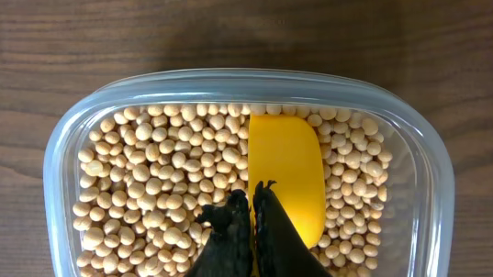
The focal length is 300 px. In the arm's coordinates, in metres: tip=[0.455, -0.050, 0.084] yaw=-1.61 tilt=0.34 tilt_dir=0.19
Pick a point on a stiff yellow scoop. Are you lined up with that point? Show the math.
Stiff yellow scoop: pixel (284, 145)
Where the gripper would land: (249, 182)
Offset right in the picture ≈ 0.013 m
Offset up in the picture ≈ 0.019 m
Picture right, in the arm's axes = (cos(yaw), sin(yaw)) = (cos(-1.61), sin(-1.61)) = (-0.039, -0.999)
Picture up, in the arm's axes = (-sin(yaw), cos(yaw)) = (0.999, -0.039)
Move = offset right × picture right + offset up × picture up = 0.013 × (-0.039, -0.999) + 0.019 × (0.999, -0.039) = (0.018, -0.014) m
Goal = tip + move = (0.455, -0.050) + (0.018, -0.014) = (0.473, -0.064) m
Length of the move = √(0.018² + (-0.014)²) = 0.023 m
Lined up (within 0.02 m)? 0.023 ≥ 0.02, so no
